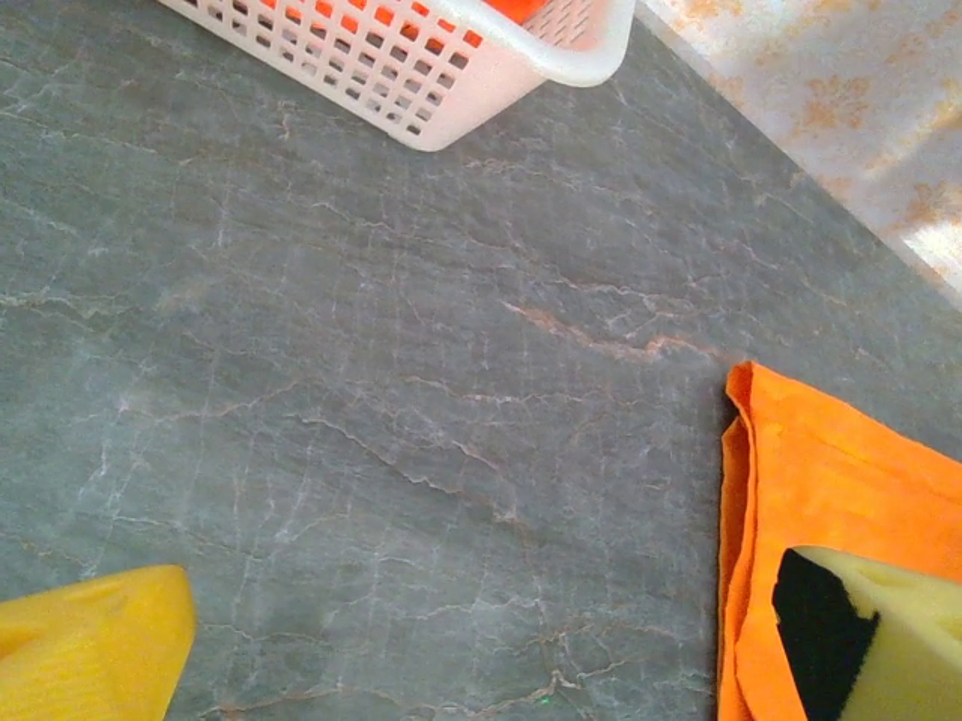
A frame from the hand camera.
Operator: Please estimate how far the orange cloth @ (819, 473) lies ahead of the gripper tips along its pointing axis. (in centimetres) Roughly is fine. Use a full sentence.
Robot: Along the gripper's pointing direction, the orange cloth @ (819, 473) lies ahead of the fingertips by 21 centimetres.
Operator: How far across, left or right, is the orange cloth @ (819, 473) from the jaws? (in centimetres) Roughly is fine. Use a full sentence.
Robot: To line the gripper up with the orange cloth @ (819, 473), it needs to move 20 centimetres to the right.
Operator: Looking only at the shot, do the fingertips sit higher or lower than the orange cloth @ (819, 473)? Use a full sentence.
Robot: The fingertips are lower in the shot.
